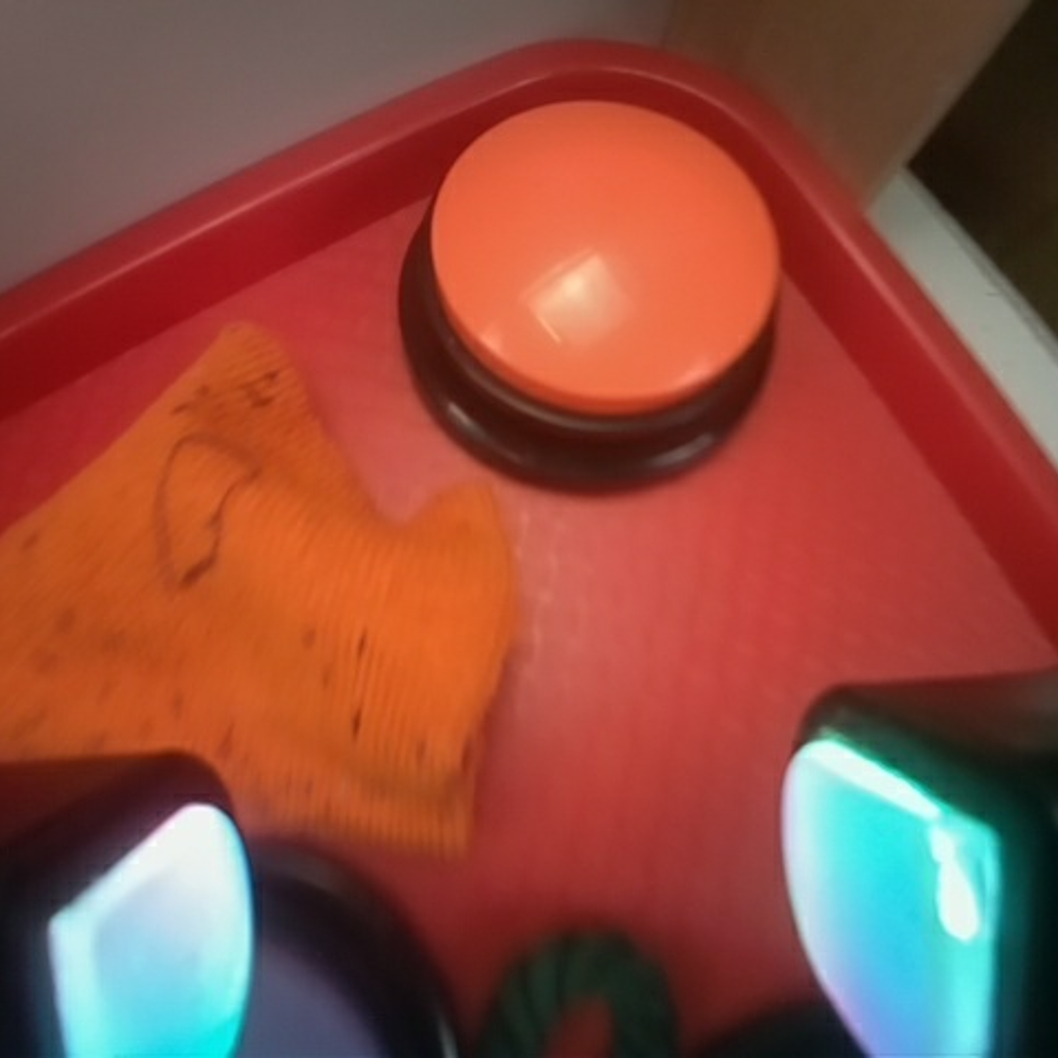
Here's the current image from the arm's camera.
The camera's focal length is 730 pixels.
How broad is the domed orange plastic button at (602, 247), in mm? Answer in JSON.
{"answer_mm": 70}
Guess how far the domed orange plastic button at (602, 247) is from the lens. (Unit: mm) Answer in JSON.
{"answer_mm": 143}
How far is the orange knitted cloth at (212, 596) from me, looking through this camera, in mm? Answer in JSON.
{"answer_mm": 126}
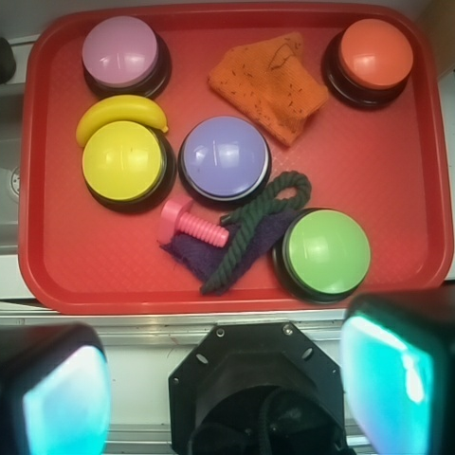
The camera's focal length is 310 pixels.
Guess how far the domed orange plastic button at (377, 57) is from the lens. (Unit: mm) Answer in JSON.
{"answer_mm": 279}
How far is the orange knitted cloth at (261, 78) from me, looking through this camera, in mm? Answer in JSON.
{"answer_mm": 288}
